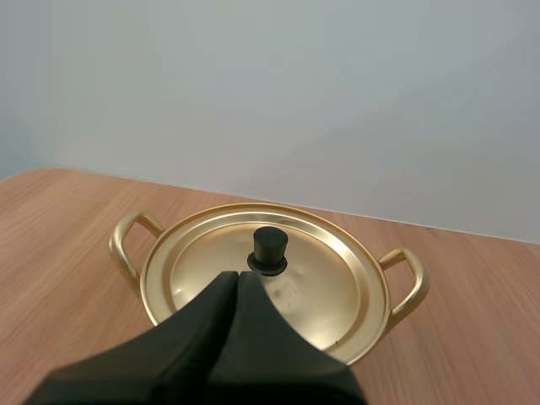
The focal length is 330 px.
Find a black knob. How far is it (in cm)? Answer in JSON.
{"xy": [267, 259], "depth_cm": 21.8}
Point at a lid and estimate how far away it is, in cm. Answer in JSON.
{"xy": [326, 287], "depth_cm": 22.1}
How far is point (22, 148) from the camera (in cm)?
43.5
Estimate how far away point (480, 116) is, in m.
0.369
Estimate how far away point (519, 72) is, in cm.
34.5
